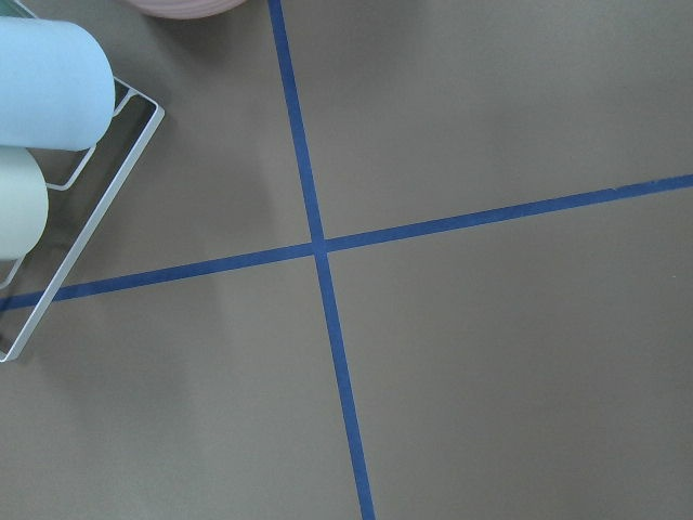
What's the z-distance of the spot at pixel (541, 363) from the camera? [m] Answer in a sentence. The camera sees the spot at pixel (541, 363) at a depth of 0.390 m.
What's the z-distance of the spot at pixel (625, 101) from the camera? [m] Answer in a sentence. The camera sees the spot at pixel (625, 101) at a depth of 0.383 m.
What's the z-distance of the spot at pixel (213, 387) from the camera? [m] Answer in a sentence. The camera sees the spot at pixel (213, 387) at a depth of 0.398 m.
What's the z-distance of the spot at pixel (235, 298) from the camera? [m] Answer in a sentence. The camera sees the spot at pixel (235, 298) at a depth of 0.397 m.
What's the z-distance of the spot at pixel (308, 319) from the camera? [m] Answer in a sentence. The camera sees the spot at pixel (308, 319) at a depth of 0.397 m.
What's the z-distance of the spot at pixel (472, 191) from the camera? [m] Answer in a sentence. The camera sees the spot at pixel (472, 191) at a depth of 0.385 m.
I'd like the distance from the camera to the spot at pixel (283, 289). [m] Answer in a sentence. Seen from the camera, the spot at pixel (283, 289) lies at a depth of 0.397 m.
Between the spot at pixel (283, 289) and the spot at pixel (235, 298), what's the distance? [m] Answer in a sentence. The Euclidean distance from the spot at pixel (283, 289) to the spot at pixel (235, 298) measures 0.038 m.
